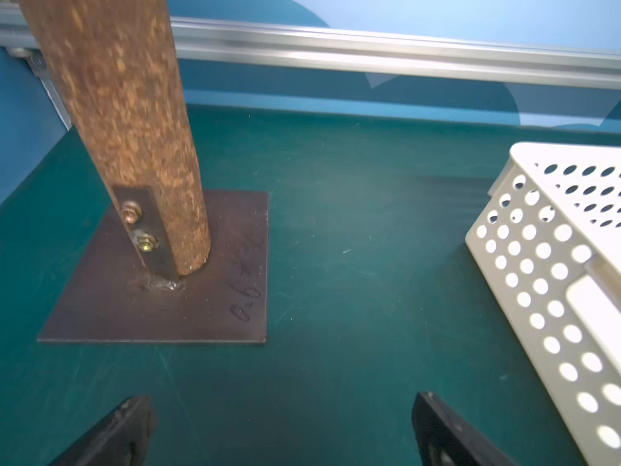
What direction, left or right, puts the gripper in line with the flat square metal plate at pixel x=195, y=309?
left

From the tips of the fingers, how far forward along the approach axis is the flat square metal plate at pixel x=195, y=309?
7.7 centimeters

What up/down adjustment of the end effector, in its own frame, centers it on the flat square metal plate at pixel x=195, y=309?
down: 2.8 centimeters

